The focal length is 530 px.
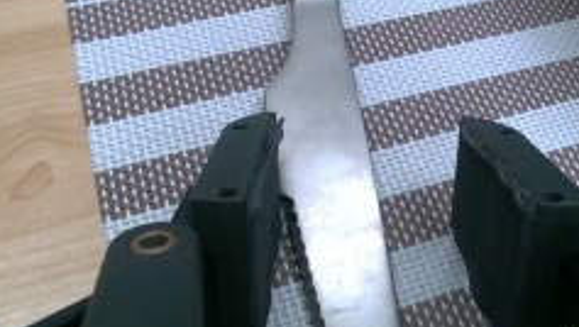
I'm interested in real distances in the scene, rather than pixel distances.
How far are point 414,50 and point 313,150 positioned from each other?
0.150ft

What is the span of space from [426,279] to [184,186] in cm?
5.3

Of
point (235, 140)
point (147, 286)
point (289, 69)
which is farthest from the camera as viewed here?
point (289, 69)

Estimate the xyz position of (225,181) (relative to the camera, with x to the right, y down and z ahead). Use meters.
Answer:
(-0.009, 0.003, 0.078)

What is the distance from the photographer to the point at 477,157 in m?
0.086

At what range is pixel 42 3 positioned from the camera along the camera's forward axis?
0.133 meters

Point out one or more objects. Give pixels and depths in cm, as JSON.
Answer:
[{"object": "knife", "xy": [335, 179], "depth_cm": 10.0}, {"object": "placemat", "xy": [575, 106], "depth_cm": 12.4}]

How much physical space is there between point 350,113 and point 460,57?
0.040 metres

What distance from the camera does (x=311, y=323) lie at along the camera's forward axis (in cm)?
10.0

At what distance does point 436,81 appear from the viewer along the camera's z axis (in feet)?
0.413

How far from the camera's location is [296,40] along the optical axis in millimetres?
125

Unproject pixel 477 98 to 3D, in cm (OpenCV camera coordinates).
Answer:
(4.5, -1.6, 12.4)

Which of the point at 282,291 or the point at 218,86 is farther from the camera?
the point at 218,86

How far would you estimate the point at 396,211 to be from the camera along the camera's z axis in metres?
0.111

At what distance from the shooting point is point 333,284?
0.092 m

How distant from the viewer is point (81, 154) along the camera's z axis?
0.381 ft

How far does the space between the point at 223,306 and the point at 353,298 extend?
0.081ft

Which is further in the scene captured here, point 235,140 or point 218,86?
point 218,86
